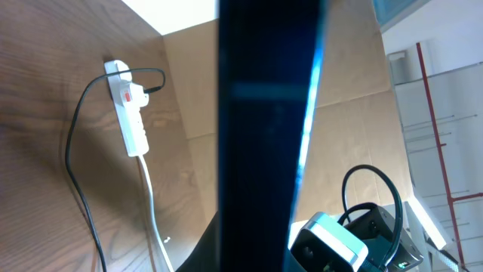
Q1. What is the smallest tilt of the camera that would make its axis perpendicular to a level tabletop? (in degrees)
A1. ~86 deg

